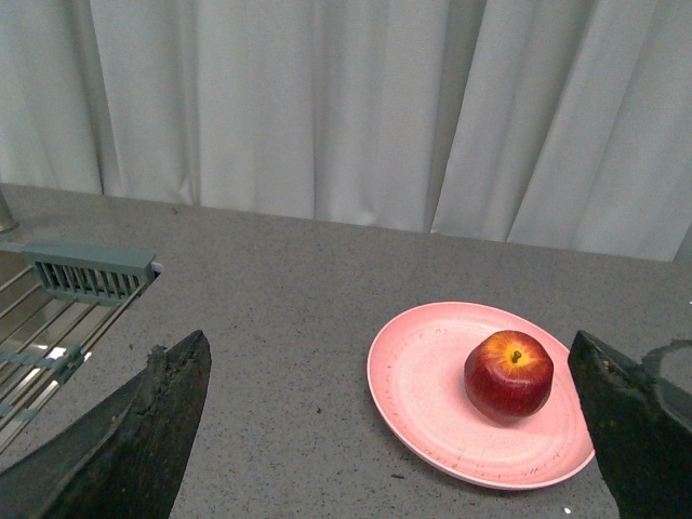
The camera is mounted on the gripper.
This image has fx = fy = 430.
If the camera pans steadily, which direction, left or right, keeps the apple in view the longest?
Right.

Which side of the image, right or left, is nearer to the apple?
Right.

